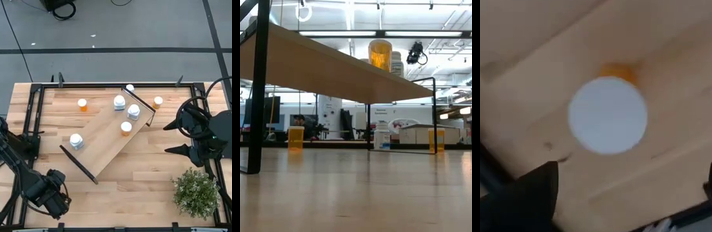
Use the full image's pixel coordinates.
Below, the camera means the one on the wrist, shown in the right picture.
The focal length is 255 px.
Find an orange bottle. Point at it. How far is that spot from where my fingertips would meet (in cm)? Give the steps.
Where the fingertips would meet: at (638, 174), depth ≈ 11.0 cm
Orange bottle: at (607, 114), depth ≈ 14.3 cm
Ahead = object depth − fingertip depth = 14.3 − 11.0 = 3.3 cm
Right of the fingertips ≈ -1.4 cm
Down from the fingertips ≈ -2.8 cm
Distance = √(ahead² + right² + down²) = √(3.3² + (-1.4)² + (-2.8)²) = 4.5 cm
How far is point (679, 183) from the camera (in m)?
0.241
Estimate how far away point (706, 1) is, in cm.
17.3
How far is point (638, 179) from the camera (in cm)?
24.2
